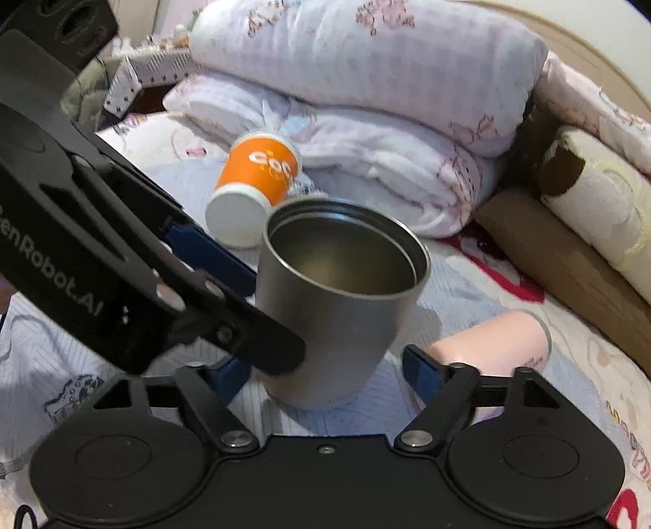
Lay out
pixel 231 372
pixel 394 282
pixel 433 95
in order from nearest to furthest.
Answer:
pixel 231 372
pixel 394 282
pixel 433 95

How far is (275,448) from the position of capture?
0.174 feet

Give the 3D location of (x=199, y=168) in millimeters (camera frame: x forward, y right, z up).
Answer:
(382, -181, 162)

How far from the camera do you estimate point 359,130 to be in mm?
360

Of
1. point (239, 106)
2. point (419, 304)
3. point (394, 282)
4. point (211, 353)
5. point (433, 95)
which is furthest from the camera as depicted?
point (239, 106)

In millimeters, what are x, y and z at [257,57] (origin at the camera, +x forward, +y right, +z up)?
(375, -110, 356)

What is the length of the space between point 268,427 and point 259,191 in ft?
0.62

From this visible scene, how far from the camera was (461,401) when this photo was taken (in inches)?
2.77

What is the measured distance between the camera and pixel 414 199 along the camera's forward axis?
1.179 feet

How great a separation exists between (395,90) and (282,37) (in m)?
0.20

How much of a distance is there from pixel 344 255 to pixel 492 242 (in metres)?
0.42

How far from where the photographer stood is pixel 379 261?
14.1 centimetres

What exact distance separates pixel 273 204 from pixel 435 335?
182 millimetres

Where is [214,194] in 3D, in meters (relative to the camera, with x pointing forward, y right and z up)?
(0.235, -0.095, 0.074)

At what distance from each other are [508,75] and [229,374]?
1.262 ft

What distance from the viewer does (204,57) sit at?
0.43 metres

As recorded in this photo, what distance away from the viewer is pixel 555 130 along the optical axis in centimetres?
33.1

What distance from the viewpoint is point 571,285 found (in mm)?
343

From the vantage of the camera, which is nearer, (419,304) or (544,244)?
(419,304)

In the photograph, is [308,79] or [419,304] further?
[308,79]

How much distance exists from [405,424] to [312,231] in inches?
5.30

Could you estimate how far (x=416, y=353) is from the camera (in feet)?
0.40

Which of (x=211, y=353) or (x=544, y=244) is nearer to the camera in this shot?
(x=211, y=353)
